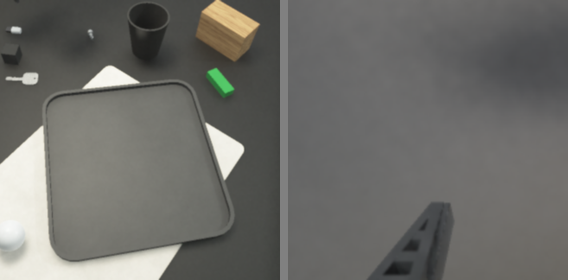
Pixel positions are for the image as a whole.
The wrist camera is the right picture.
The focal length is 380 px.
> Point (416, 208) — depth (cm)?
About 22.7 centimeters.
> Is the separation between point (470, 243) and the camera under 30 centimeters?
Yes.
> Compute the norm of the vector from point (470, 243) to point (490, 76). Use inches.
About 4.7 inches.
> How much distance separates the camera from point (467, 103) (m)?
About 0.176 meters.
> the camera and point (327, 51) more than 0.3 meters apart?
No.
